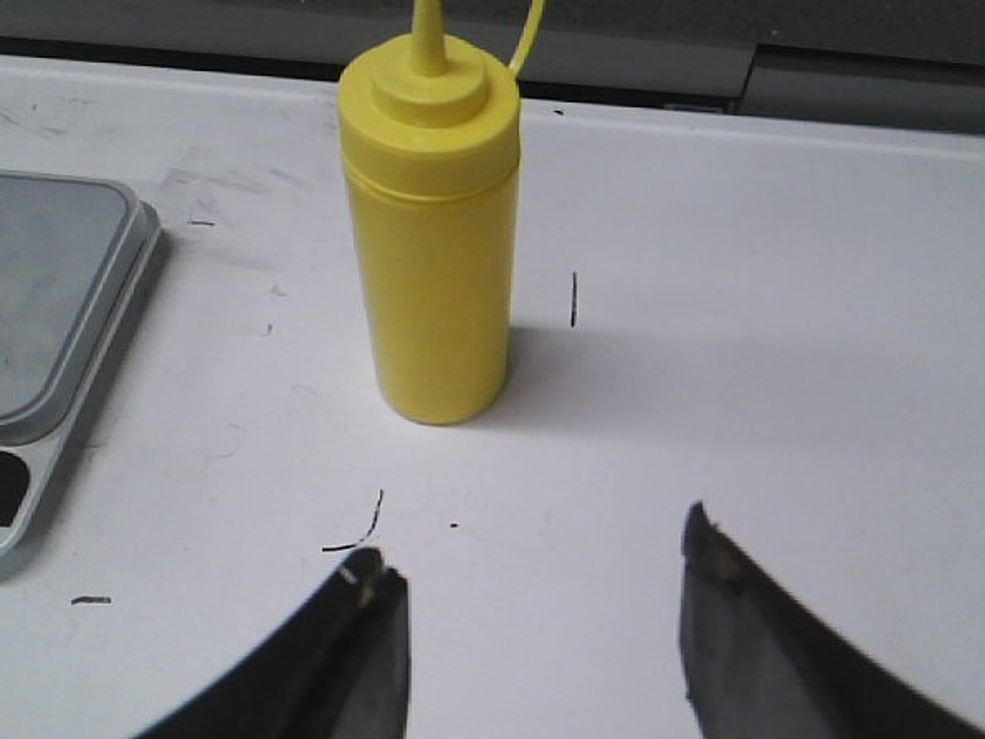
| the scale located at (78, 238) horizontal side vs hand | Left |
| remaining stroke from the jaw tips to the scale | 11.2 inches |
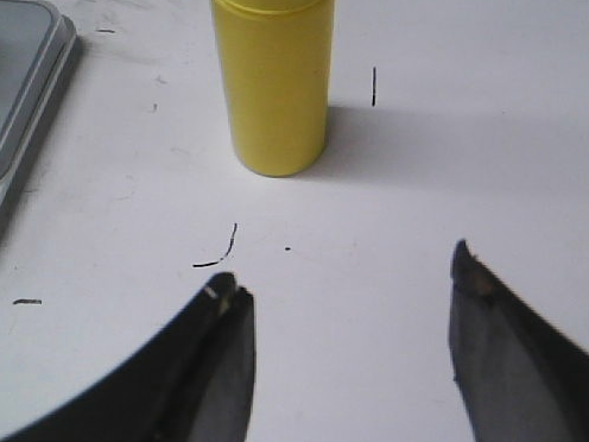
| the scale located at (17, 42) horizontal side vs hand | Left |
| remaining stroke from the jaw tips to the scale | 11.3 inches |
